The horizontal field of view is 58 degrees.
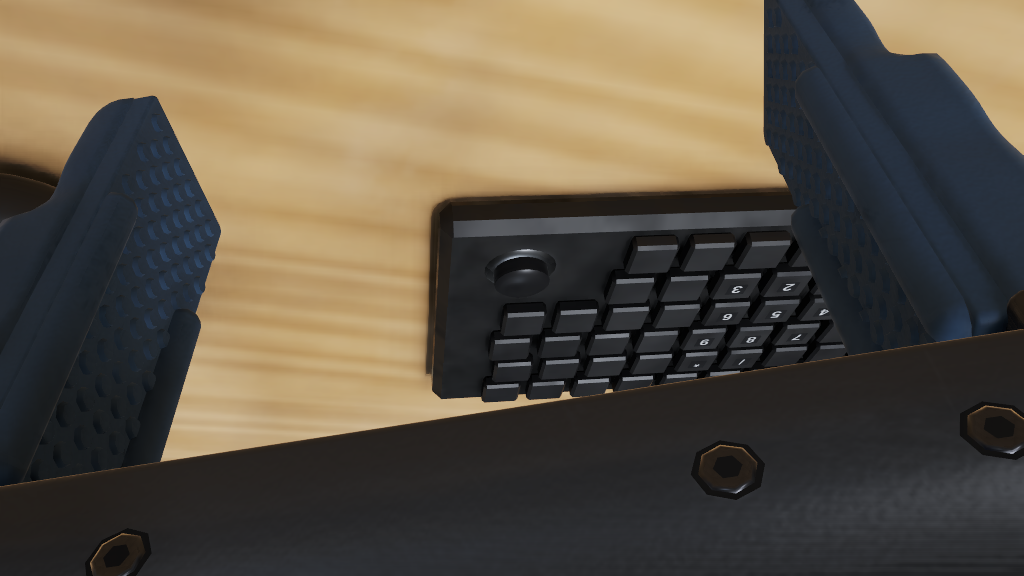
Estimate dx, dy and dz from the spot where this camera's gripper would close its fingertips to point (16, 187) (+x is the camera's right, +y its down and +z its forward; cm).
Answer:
(-13.1, 0.0, 10.6)

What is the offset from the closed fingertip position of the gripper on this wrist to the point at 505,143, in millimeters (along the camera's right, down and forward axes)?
(5, -16, 130)

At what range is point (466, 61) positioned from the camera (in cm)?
24.8

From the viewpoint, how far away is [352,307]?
359 mm

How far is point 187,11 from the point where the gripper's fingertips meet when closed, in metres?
0.109

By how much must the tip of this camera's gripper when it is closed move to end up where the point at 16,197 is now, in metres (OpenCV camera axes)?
(-0.130, 0.003, 0.104)

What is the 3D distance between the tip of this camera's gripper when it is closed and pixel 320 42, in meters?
0.102

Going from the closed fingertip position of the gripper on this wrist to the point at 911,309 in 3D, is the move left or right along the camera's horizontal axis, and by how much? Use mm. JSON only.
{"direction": "right", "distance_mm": 48}

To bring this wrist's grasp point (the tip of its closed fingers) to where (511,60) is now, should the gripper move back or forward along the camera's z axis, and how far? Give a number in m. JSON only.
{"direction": "forward", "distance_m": 0.099}

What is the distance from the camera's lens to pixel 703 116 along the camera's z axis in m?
0.279

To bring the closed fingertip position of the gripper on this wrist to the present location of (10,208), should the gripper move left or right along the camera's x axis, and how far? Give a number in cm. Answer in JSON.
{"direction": "left", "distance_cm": 13.1}

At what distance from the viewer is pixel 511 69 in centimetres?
25.3

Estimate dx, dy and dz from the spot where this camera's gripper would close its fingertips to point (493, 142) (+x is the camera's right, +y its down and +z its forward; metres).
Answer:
(0.001, -0.016, 0.129)

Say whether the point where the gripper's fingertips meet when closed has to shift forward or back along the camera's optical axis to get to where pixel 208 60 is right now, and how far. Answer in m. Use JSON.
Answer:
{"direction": "forward", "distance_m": 0.087}

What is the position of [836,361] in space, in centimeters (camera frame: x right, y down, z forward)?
(2.4, 0.5, 6.7)

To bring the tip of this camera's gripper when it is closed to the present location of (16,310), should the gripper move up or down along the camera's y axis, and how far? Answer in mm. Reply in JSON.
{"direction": "down", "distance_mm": 31}

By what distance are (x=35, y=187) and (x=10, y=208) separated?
0.036 ft

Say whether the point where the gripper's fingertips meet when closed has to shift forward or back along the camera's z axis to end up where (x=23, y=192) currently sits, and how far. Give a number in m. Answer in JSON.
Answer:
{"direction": "forward", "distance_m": 0.106}
